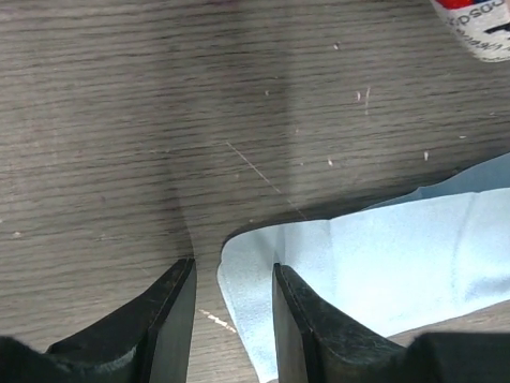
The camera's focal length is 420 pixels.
What's the sideways correction so the jaws line up with the cloth at (409,254), in inches? right by 3 inches
